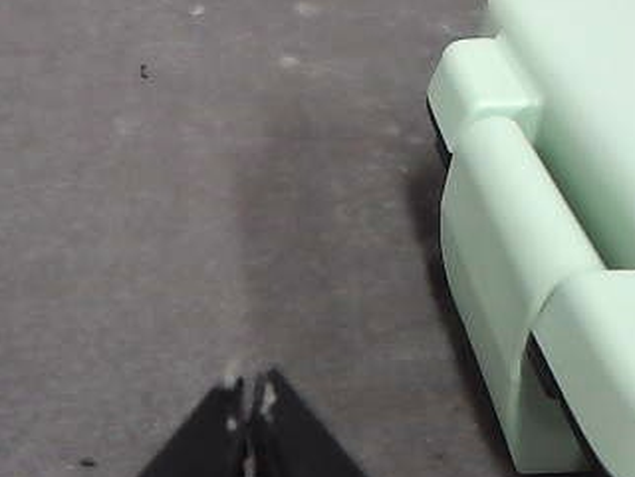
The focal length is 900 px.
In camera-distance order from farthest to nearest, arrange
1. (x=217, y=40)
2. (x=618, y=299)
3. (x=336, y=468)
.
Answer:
(x=217, y=40) > (x=618, y=299) > (x=336, y=468)

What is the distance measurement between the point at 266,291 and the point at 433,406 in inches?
2.85

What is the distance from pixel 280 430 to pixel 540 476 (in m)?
0.177

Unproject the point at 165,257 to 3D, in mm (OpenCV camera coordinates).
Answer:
(-56, 7, 329)

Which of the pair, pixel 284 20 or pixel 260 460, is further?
pixel 284 20

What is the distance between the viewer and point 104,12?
501 mm

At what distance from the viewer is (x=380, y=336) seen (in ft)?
0.992

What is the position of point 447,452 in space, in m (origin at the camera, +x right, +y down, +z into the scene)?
(0.037, 0.061, 0.266)

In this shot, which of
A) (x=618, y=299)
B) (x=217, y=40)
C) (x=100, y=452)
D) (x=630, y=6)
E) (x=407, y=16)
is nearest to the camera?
(x=618, y=299)

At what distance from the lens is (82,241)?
0.332m

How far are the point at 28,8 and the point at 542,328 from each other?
388 mm

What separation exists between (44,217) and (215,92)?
0.123m

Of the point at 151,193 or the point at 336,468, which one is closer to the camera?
the point at 336,468

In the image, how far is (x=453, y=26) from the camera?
0.509 m

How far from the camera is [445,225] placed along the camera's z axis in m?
0.295

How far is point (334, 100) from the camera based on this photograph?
17.06 inches

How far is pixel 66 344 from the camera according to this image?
0.289m

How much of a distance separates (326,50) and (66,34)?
0.141 meters

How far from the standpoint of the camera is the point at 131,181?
366 mm

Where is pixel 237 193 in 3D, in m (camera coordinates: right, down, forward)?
(-0.033, -0.018, 0.364)

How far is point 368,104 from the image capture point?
0.431 meters

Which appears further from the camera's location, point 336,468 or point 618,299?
point 618,299

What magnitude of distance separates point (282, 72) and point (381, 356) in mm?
204
